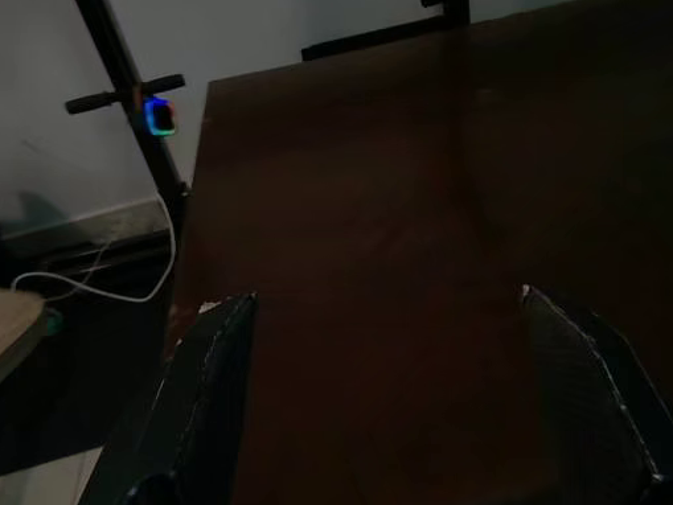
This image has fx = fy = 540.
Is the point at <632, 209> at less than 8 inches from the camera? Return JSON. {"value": false}
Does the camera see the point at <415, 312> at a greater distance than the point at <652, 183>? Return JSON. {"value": false}
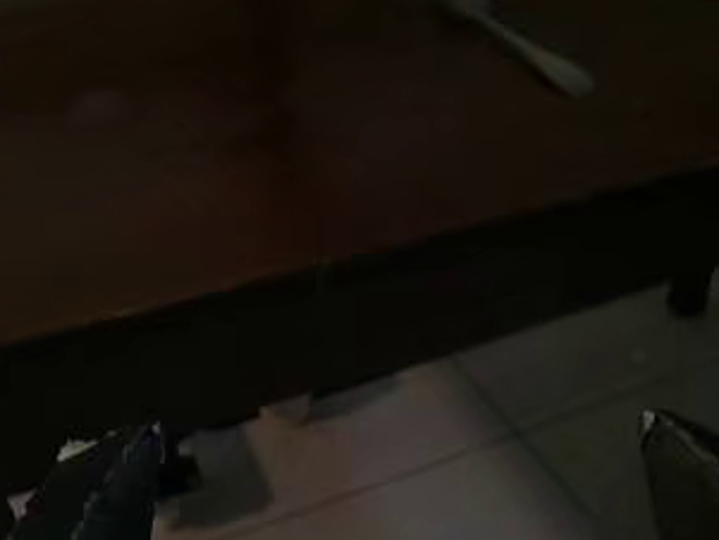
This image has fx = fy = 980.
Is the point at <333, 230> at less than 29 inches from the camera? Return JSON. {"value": true}
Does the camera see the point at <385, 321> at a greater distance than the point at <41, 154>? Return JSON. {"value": false}
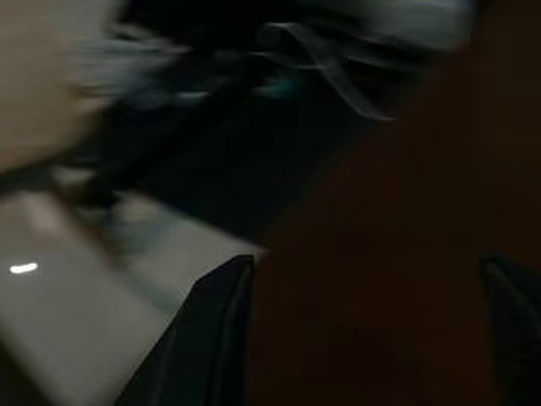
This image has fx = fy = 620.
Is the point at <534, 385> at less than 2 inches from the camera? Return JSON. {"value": false}
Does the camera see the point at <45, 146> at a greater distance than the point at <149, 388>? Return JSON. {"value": true}
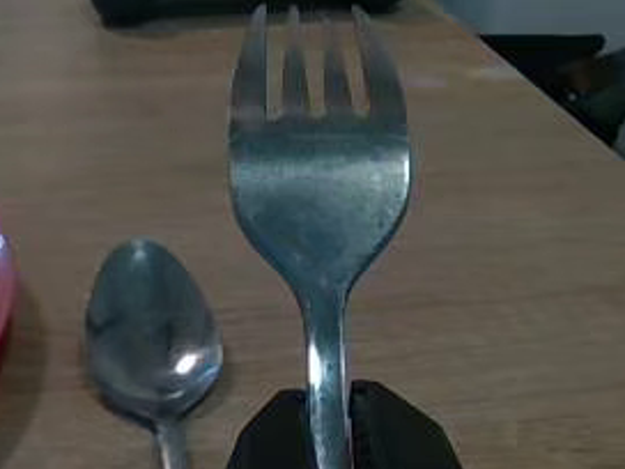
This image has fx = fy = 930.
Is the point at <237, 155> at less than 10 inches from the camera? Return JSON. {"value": true}
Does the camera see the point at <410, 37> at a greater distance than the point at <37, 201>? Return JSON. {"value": true}
